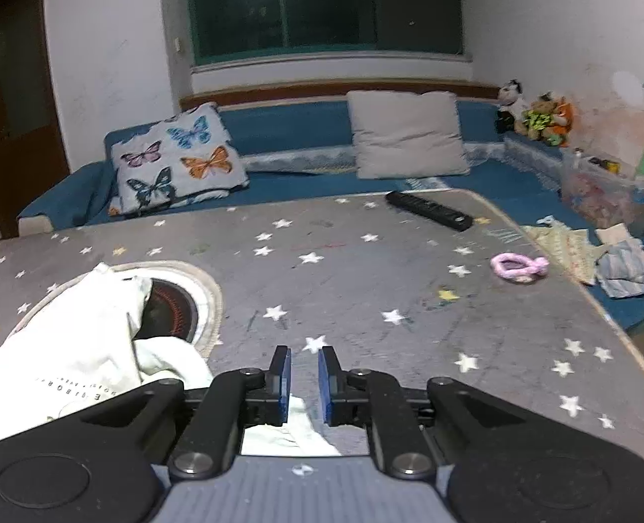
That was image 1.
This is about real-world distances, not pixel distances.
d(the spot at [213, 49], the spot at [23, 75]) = 142.7 cm
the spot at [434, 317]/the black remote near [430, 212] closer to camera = the spot at [434, 317]
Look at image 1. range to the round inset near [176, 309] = 42.1 cm
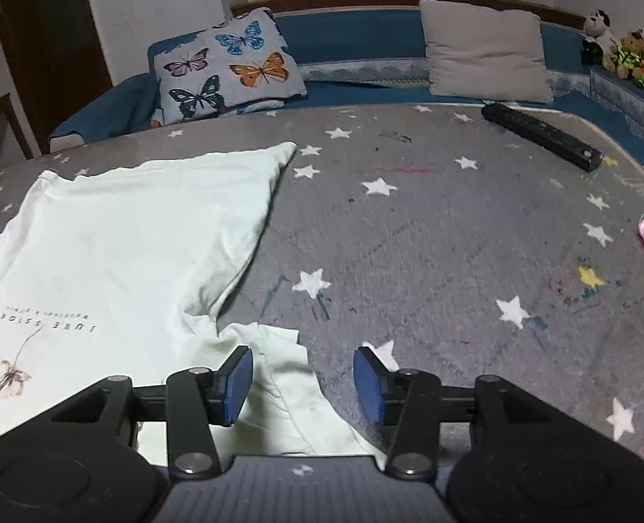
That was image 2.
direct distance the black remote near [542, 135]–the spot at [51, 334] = 51.5 cm
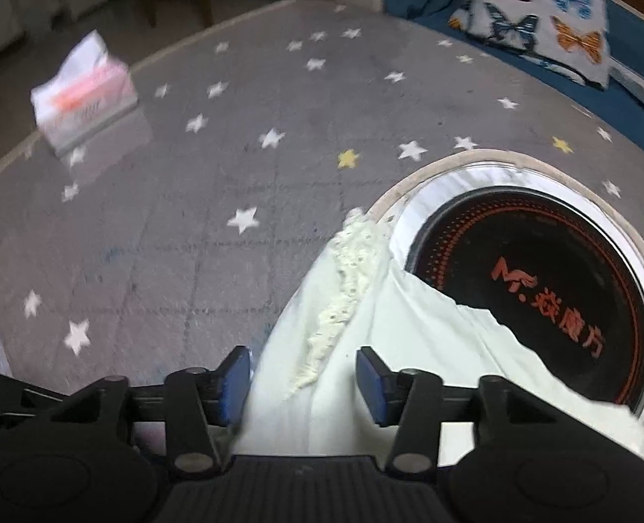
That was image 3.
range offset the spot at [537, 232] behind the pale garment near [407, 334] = 7.8 cm
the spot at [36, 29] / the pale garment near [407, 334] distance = 495.8 cm
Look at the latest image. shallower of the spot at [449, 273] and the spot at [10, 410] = the spot at [10, 410]
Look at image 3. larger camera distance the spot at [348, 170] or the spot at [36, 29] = the spot at [36, 29]
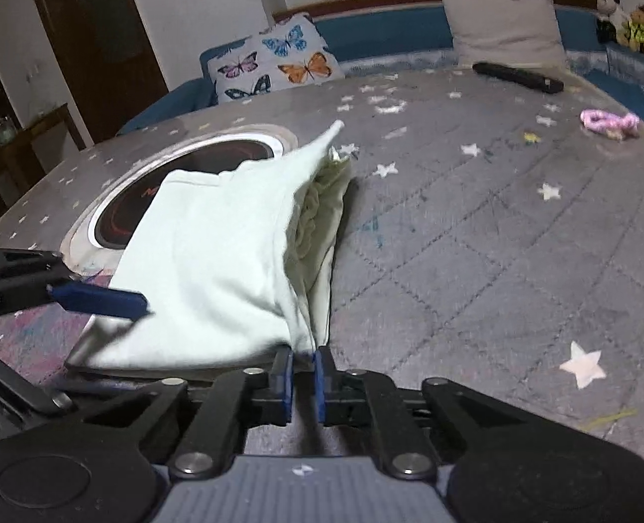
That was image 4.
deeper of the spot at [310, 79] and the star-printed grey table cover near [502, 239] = the spot at [310, 79]
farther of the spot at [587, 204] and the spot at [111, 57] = the spot at [111, 57]
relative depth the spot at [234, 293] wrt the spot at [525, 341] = 3.3 cm
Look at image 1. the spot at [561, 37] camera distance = 136.9 cm
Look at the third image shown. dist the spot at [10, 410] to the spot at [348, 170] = 29.6 cm
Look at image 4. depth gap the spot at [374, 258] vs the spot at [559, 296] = 5.9 cm
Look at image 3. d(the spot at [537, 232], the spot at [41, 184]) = 50.9 cm
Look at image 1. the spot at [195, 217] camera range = 65.5 cm
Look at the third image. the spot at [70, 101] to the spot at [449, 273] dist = 42.7 cm
